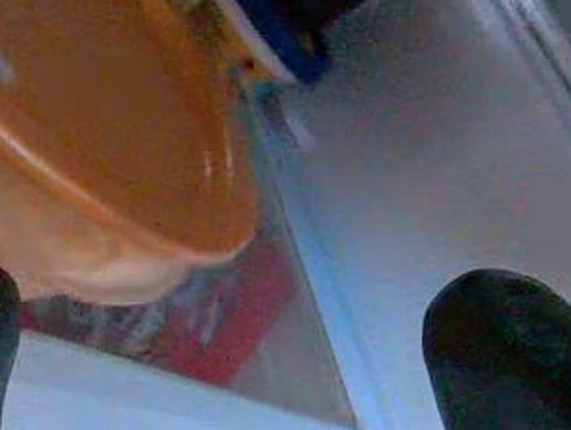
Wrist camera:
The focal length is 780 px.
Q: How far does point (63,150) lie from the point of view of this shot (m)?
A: Somewhere near 0.116 meters.
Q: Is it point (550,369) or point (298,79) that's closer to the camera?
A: The nearer one is point (550,369).
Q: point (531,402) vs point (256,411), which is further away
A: That would be point (256,411).
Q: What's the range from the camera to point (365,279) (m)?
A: Point (365,279) sits about 0.416 meters away.
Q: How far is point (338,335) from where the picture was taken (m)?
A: Close to 0.390 meters.
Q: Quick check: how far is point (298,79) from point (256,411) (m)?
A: approx 0.214 meters
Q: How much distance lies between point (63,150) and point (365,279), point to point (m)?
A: My estimate is 0.313 meters.
